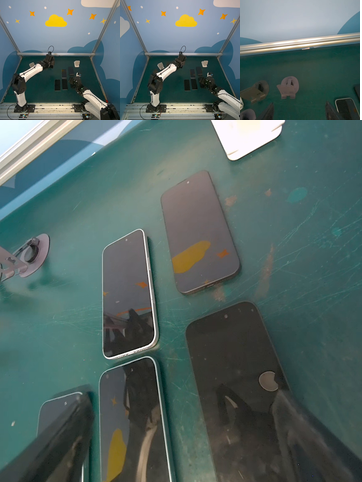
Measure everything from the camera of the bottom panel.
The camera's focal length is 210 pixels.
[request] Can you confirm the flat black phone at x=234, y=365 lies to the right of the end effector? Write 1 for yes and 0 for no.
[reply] 1
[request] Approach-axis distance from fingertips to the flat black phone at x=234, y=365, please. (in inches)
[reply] That'd be 2.5 inches.
